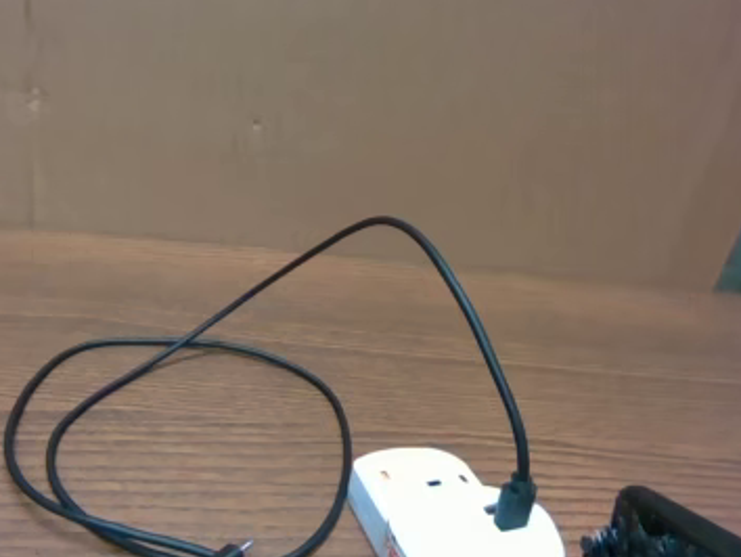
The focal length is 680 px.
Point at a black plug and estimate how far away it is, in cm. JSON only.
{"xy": [518, 491], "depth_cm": 26.6}
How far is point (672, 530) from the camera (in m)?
0.081
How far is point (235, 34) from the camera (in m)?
0.560
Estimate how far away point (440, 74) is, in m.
0.577
